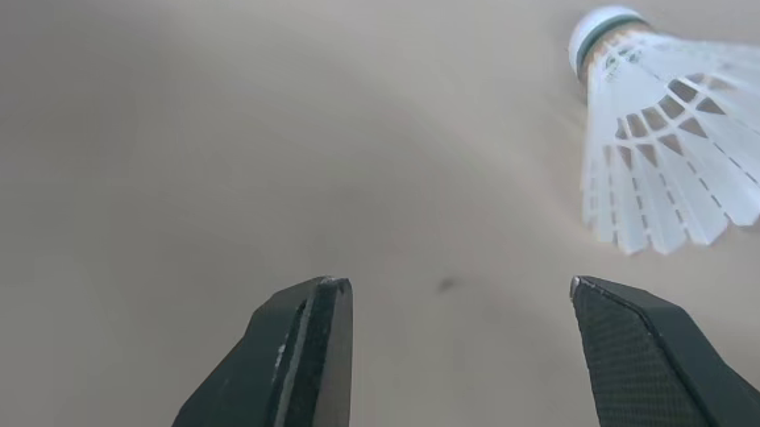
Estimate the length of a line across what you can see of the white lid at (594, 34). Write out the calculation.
True size ≈ 2.6 cm
Edges: (569, 55), (626, 8)
Size in pixels = sqrt((626 - 569)^2 + (55 - 8)^2) = 74 px
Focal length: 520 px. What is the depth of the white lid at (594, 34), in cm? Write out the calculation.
Distance = focal length * true size / size in pixels = 520 * 2.6 / 74 = 18.3 cm
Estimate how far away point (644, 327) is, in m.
0.073
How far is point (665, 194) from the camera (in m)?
0.157
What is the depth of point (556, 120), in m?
0.174
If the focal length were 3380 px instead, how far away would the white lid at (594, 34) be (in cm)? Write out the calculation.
Distance = focal length * true size / size in pixels = 3380 * 2.6 / 74 = 118.8 cm
